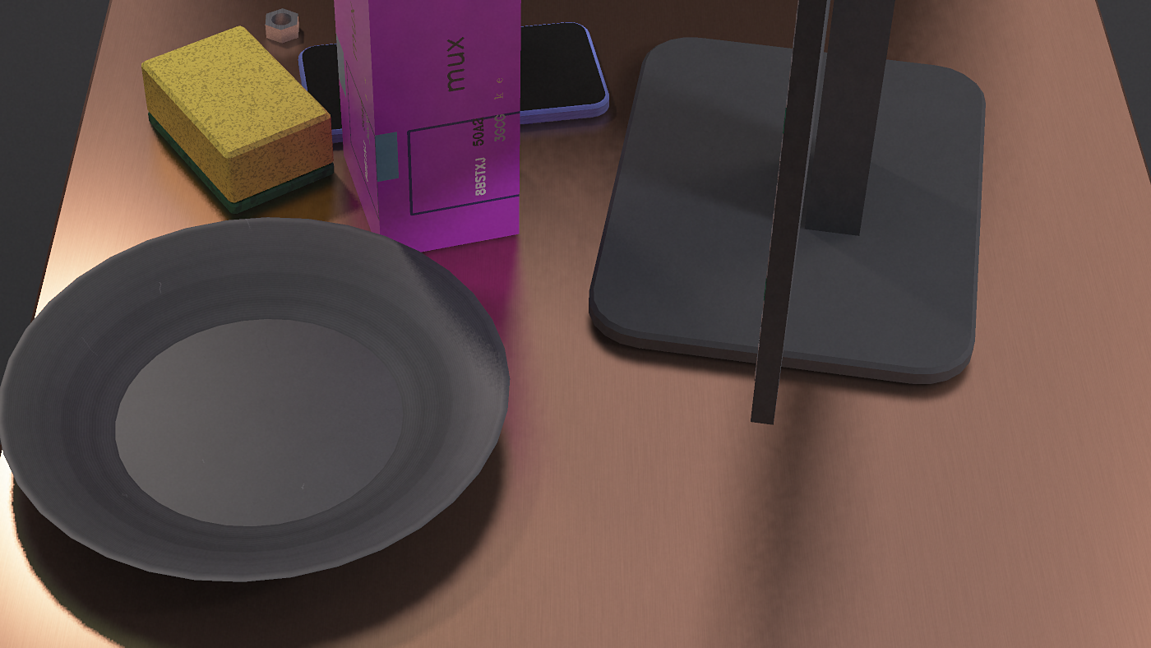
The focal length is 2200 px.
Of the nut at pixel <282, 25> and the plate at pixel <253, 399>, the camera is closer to the plate.
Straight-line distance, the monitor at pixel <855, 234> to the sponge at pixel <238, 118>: 28.7 centimeters.
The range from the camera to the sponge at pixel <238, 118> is 100.9 centimeters.
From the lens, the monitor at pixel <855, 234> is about 100.0 centimeters away.
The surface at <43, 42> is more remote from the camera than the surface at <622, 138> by 105.2 centimeters.
